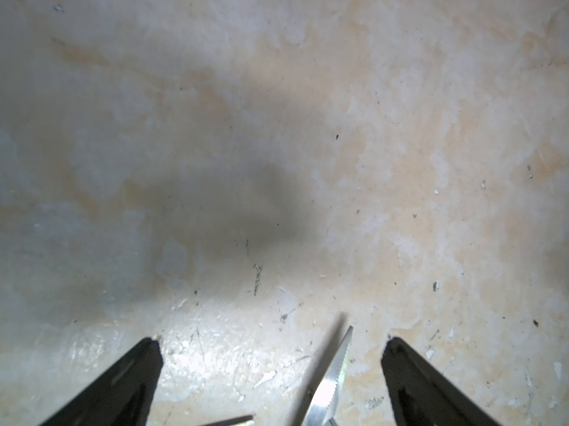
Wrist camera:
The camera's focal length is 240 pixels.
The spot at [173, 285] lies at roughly 0.117 meters from the camera.
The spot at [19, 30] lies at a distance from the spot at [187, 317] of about 0.136 meters.
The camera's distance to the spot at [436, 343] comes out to 0.174 meters.
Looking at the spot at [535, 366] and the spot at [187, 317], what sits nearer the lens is the spot at [187, 317].
